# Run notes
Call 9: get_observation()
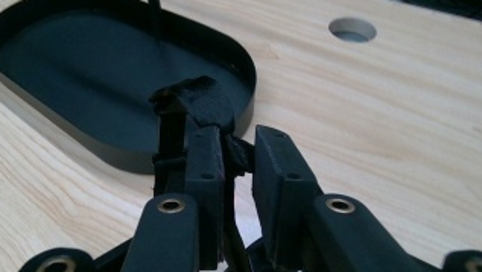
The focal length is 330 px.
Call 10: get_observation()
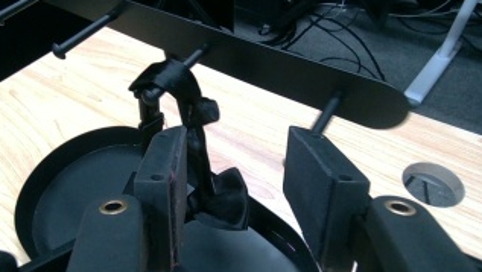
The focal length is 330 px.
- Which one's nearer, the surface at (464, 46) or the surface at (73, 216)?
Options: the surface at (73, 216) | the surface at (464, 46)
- the surface at (73, 216)
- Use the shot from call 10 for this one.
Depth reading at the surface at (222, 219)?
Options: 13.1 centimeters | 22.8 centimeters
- 22.8 centimeters
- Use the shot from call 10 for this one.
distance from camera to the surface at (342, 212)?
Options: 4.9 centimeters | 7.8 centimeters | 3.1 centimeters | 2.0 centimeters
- 7.8 centimeters
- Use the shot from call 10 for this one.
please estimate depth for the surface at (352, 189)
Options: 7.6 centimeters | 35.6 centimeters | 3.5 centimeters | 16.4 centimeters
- 7.6 centimeters
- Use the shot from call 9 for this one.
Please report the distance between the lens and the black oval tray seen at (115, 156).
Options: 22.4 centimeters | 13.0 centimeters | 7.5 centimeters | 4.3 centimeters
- 22.4 centimeters
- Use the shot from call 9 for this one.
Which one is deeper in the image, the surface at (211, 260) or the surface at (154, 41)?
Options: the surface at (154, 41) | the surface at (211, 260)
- the surface at (154, 41)
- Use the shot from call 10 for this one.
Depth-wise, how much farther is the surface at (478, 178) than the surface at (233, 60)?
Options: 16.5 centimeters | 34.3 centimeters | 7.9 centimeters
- 16.5 centimeters
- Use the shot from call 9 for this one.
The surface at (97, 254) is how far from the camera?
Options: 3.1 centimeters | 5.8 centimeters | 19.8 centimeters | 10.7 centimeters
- 19.8 centimeters
